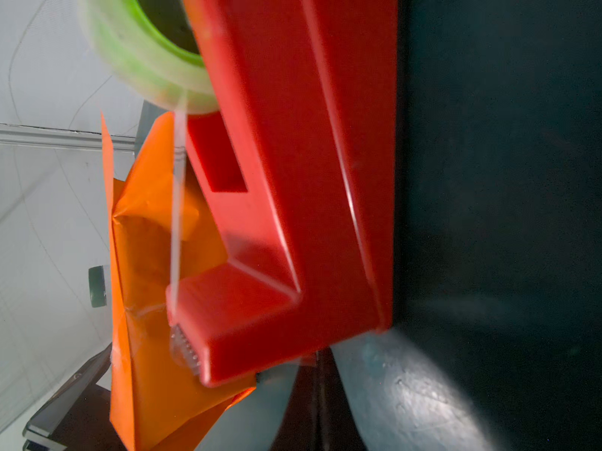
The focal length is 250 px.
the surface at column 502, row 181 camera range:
6.6 cm
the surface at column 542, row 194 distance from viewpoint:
5.9 cm
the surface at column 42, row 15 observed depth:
36.9 cm
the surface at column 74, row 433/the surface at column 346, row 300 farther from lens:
the surface at column 74, row 433
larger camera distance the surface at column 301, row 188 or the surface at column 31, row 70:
the surface at column 31, row 70
